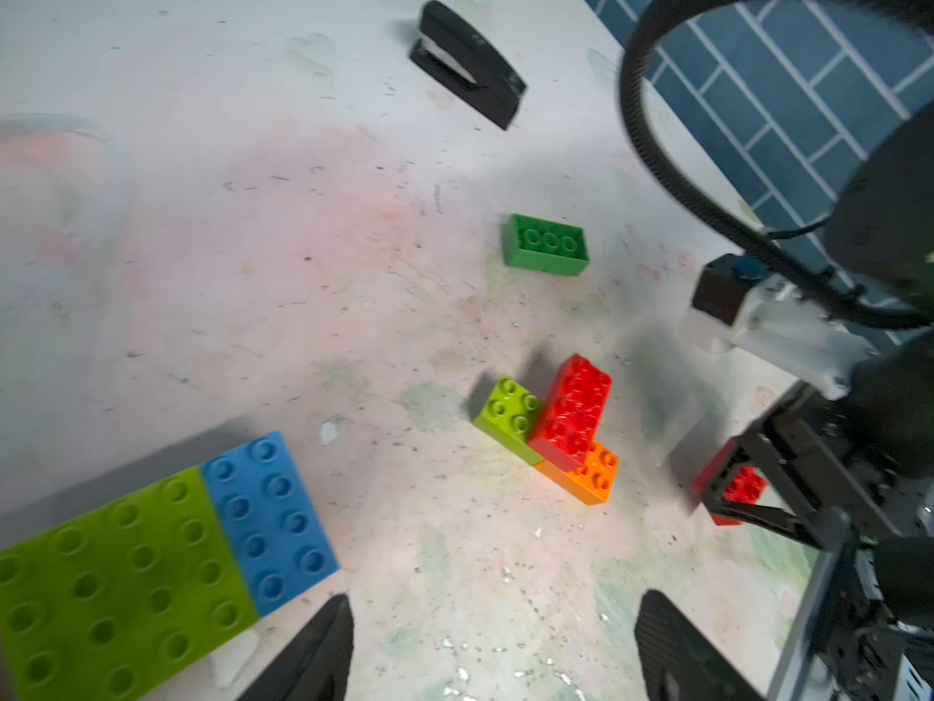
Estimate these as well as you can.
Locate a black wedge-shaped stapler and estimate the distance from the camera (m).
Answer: (x=466, y=63), 0.32 meters
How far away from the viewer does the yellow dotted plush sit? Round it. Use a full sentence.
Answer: I don't see a yellow dotted plush.
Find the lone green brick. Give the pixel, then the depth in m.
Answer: (x=545, y=244), 0.30 meters
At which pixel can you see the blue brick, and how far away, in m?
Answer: (x=269, y=521), 0.16 meters
